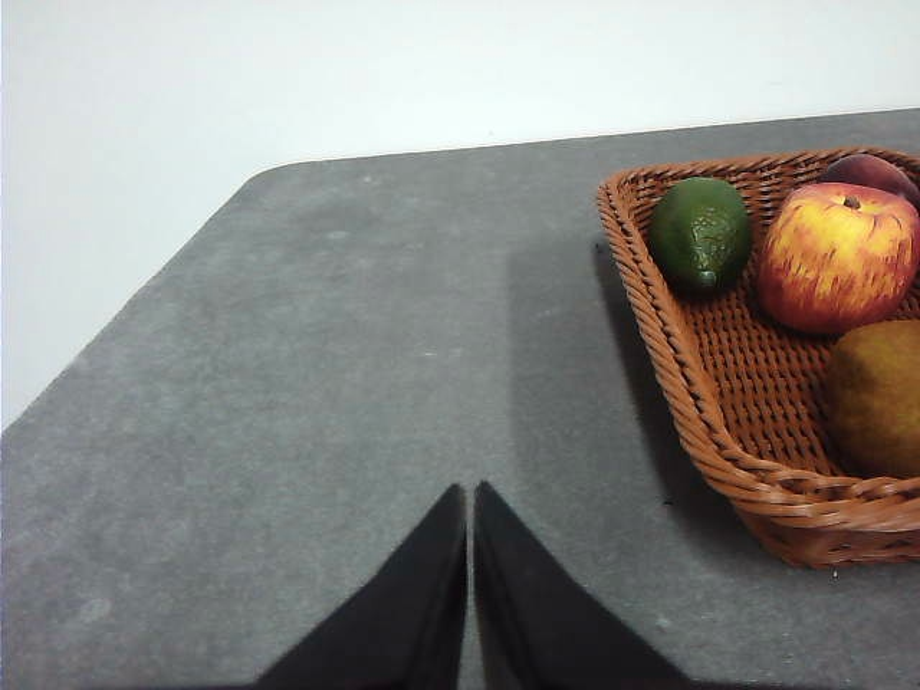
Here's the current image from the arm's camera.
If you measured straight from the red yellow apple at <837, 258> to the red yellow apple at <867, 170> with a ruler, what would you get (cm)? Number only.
9.3
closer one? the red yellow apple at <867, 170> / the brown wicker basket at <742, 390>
brown wicker basket
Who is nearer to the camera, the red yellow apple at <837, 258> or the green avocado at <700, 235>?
red yellow apple
